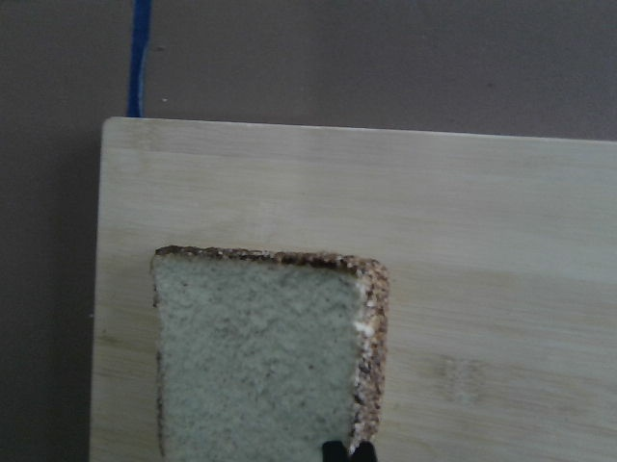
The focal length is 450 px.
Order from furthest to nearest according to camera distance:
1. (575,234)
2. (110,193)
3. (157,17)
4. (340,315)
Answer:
(157,17), (110,193), (575,234), (340,315)

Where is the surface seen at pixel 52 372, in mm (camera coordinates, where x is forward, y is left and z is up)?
(240, 139, -78)

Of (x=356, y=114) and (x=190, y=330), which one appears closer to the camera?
(x=190, y=330)

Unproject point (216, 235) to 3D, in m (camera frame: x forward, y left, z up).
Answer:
(0.193, 0.040, -0.003)

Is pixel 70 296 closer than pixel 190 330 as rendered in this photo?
No

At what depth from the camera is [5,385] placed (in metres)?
0.246

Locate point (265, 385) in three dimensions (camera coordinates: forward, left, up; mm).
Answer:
(147, 15, -51)

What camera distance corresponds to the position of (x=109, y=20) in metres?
0.229

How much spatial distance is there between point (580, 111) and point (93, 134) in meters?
0.229

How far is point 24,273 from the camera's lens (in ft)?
0.795

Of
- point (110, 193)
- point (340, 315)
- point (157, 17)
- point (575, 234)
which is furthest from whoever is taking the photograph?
point (157, 17)

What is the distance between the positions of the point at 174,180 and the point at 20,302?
12.5 cm

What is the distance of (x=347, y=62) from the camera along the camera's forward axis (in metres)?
0.205

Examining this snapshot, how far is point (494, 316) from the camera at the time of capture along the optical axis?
6.62 inches

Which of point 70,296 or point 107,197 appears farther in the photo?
point 70,296

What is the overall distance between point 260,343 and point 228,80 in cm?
13.4

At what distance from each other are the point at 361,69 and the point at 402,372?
133 mm

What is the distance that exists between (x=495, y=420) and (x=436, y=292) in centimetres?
5.3

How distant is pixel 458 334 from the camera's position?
171mm

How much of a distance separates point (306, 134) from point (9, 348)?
205mm

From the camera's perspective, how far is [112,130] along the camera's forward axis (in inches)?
8.00

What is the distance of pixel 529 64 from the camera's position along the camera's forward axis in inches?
7.37

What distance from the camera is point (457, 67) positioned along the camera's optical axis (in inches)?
7.64
